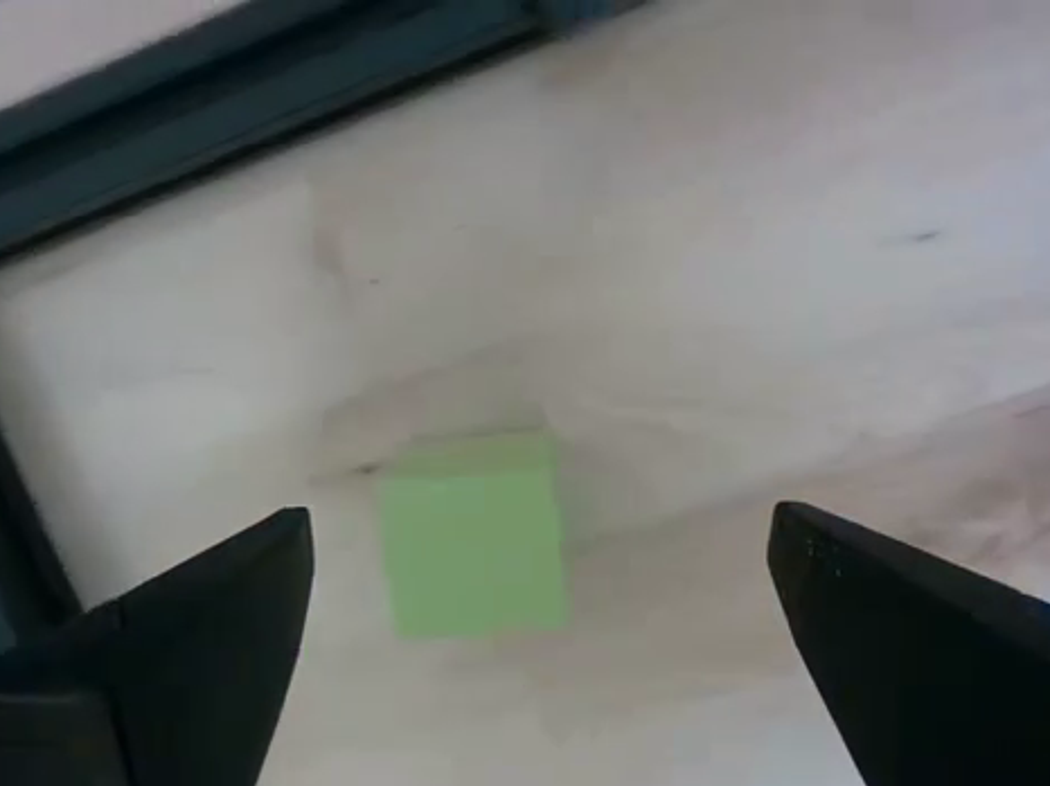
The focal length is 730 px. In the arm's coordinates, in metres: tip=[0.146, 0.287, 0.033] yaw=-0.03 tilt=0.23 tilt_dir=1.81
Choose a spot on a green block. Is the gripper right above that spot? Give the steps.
Green block: pixel (472, 537)
Going straight down, the gripper lands at: (539, 521)
Error right in the picture ~ -0.011 m
Error up in the picture ~ -0.002 m
Picture right, in the arm's axes = (cos(yaw), sin(yaw)) = (cos(-0.03), sin(-0.03)) = (1.000, -0.030)
Picture up, in the arm's axes = (-sin(yaw), cos(yaw)) = (0.030, 1.000)
Move = error right * picture right + error up * picture up = -0.011 * (1.000, -0.030) + (-0.002) * (0.030, 1.000) = (-0.011, -0.002) m
Goal = tip + move = (0.146, 0.287) + (-0.011, -0.002) = (0.135, 0.285) m
Length of the move = sqrt((-0.011)**2 + (-0.002)**2) = 0.011 m
Lined up (within 0.02 m)? 0.011 < 0.02, so yes
